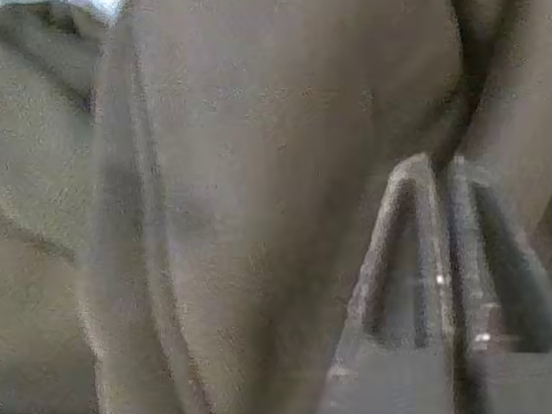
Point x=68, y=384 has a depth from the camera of 0.270m.
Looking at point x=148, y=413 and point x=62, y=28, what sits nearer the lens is point x=148, y=413.
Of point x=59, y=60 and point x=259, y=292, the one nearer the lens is point x=259, y=292.
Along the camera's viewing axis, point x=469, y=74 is 0.180m out.
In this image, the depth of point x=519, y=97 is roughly 0.157m.
